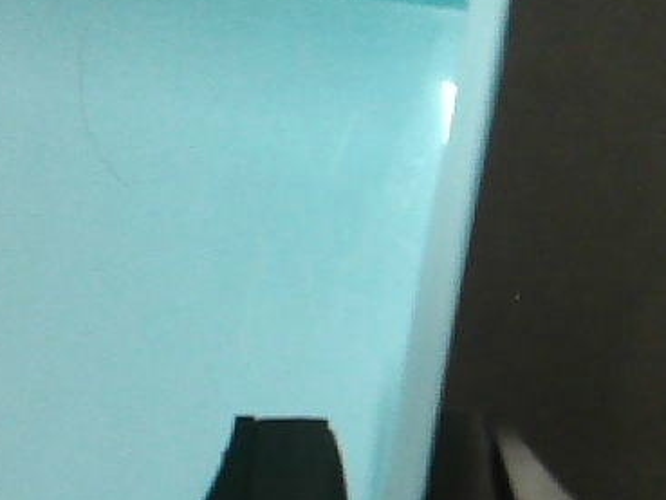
Quick one: how much further out is the spot at (545, 101) than the spot at (316, 83)?
1) 68.0 cm
2) 40.4 cm
3) 14.2 cm
4) 24.0 cm
=> 2
depth from camera for the spot at (190, 177)
1) 21.6 cm
2) 43.6 cm
3) 88.2 cm
4) 178.3 cm
=> 1
distance the spot at (123, 11) and the spot at (0, 9)
1) 6.4 cm
2) 12.9 cm
3) 3.1 cm
4) 26.3 cm
=> 3
Say whether the spot at (0, 9) is located less than 50 cm from the camera that shot this.
1) Yes
2) No
=> 1
